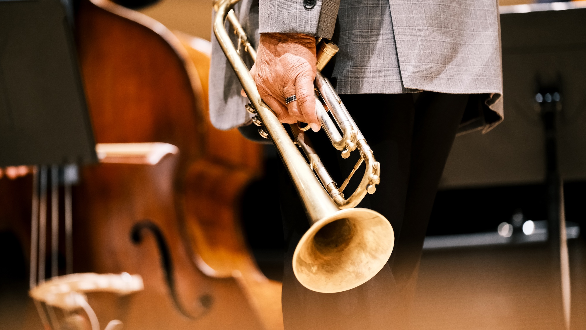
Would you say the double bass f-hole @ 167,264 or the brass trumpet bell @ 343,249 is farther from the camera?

the double bass f-hole

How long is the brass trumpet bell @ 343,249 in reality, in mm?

112 mm

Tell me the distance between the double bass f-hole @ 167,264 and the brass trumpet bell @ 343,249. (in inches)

26.9 in

